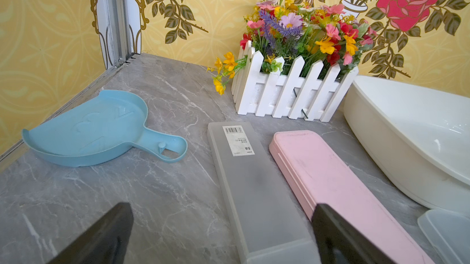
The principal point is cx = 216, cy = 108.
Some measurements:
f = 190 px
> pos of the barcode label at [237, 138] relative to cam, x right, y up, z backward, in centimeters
(2.7, -4.5, -28.0)
